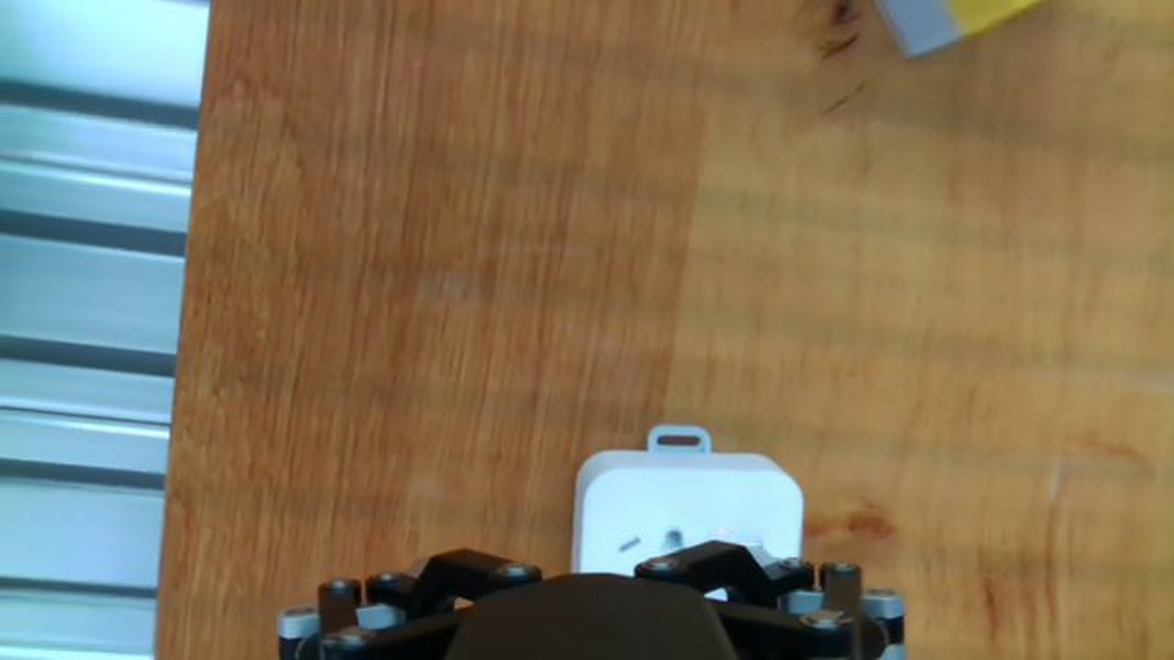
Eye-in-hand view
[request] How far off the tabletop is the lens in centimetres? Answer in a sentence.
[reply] It's 28.4cm up.
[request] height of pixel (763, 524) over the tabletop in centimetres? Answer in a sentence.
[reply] It's 2.8cm up.
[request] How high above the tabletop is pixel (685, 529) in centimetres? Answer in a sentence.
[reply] It's 2.9cm up.
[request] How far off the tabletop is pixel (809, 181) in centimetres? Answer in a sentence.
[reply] It's 0.0cm up.
